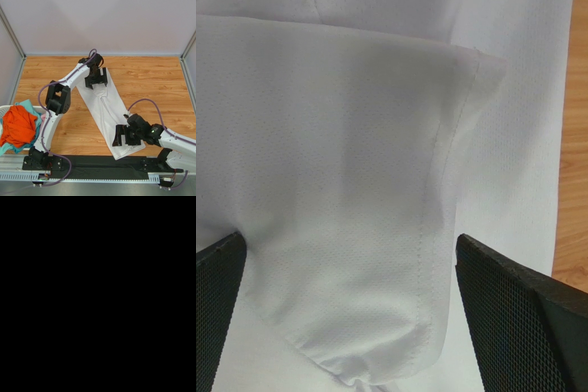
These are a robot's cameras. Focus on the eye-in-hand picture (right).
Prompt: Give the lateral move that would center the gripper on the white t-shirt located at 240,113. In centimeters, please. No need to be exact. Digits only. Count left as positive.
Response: 4

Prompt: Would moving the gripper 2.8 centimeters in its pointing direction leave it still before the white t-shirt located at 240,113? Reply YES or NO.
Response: NO

